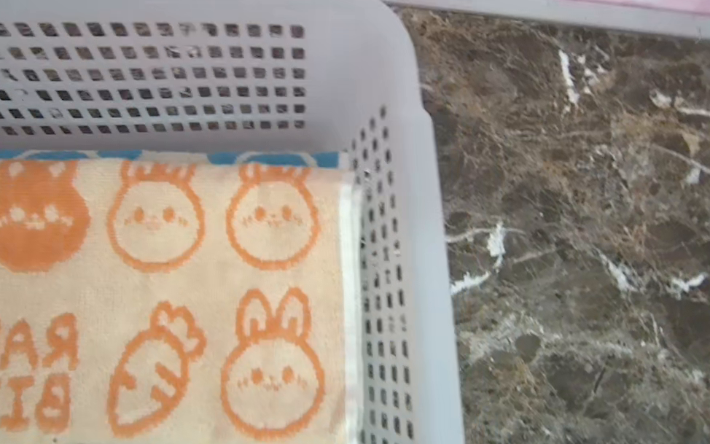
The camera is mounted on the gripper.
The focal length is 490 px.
* **Distance (the folded cream towel seen at (x=65, y=307), the spot at pixel (x=353, y=343)):** 0.14 metres
* **viewer distance to the spot at pixel (x=498, y=10):** 0.36 metres
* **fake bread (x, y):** not visible
